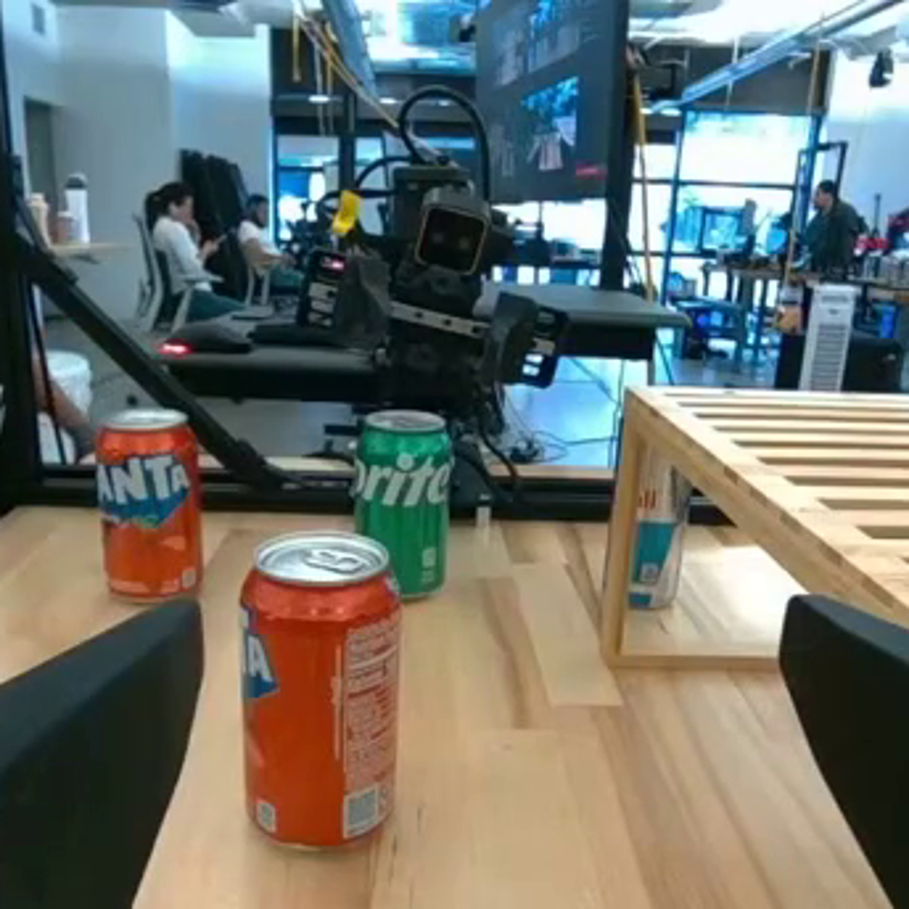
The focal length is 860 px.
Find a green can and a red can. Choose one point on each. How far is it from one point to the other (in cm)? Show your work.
Green can: pixel (402, 484), depth ≈ 56.3 cm
Red can: pixel (318, 593), depth ≈ 32.2 cm
Gap in the image plane ≈ 4.8 cm
Depth gap = 56.3 - 32.2 = 24.1 cm
Straight-line distance = √(gap in the image plane² + depth gap²) = √(4.8² + 24.1²) = 24.6 cm
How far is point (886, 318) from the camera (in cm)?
472.3
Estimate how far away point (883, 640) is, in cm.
8.9
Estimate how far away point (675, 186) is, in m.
4.96
